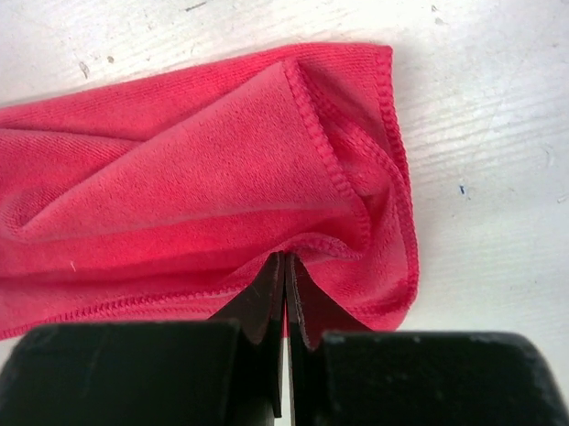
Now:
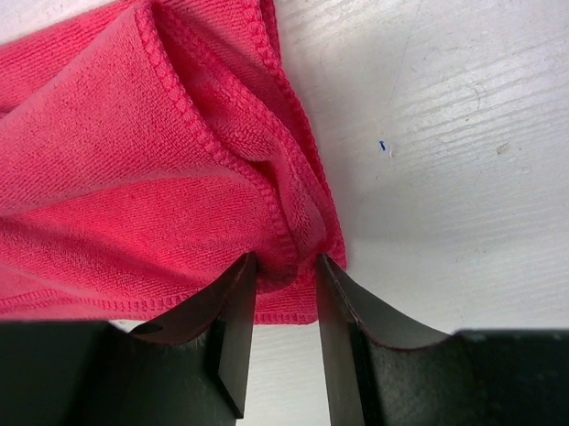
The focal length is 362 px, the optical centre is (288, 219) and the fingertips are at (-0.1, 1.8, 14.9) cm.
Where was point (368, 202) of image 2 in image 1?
[443, 237]
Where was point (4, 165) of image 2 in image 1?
[141, 189]
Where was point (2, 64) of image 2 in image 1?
[134, 98]
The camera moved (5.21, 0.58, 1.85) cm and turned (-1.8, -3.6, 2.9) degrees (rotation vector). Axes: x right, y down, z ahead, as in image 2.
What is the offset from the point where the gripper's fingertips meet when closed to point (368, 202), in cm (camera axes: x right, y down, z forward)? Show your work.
Match in image 1: (443, 237)
Lens distortion: small
Without the rotation = (443, 237) rotated by (1.8, 3.6, -2.9) degrees = (471, 217)
Shift in x = 471 - 368 = 103 px
Pixels from centre = 471 - 288 = 183 px
Depth = (focal length · move right - pixels from centre · move ahead) / shift = (362 · 5.21 - 183 · 1.85) / 103 = (1886.02 - 338.55) / 103 = 1547.47 / 103 = 15.0 cm
Right of the camera = (x - centre x) · depth / focal length = (368 - 288) · 15.0 / 362 = 3.3 cm
Down from the camera = (y - centre y) · depth / focal length = (202 - 219) · 15.0 / 362 = -0.7 cm
Offset = (right, down, depth) - fingertips = (3.3, -0.7, 15.0) - (-0.1, 1.8, 14.9) = (3.4, -2.5, 0.1) cm
Between the fingers? no
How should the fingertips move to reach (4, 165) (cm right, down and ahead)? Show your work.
Match in image 1: (141, 189)
Lens distortion: small
Without the rotation = (141, 189) rotated by (1.8, 3.6, -2.9) degrees = (165, 185)
Shift in x = 165 - 4 = 161 px
Pixels from centre = 165 - 288 = -123 px
Depth = (focal length · move right - pixels from centre · move ahead) / shift = (362 · 5.21 - (-123) · 1.85) / 161 = (1886.02 - (-227.55)) / 161 = 2113.57 / 161 = 13.1 cm
Right of the camera ≈ -10.5 cm
Down from the camera ≈ -2.0 cm
Offset = (right, down, depth) - fingertips = (-10.5, -2.0, 13.1) - (-0.1, 1.8, 14.9) = (-10.4, -3.8, -1.8) cm
Between the fingers? no
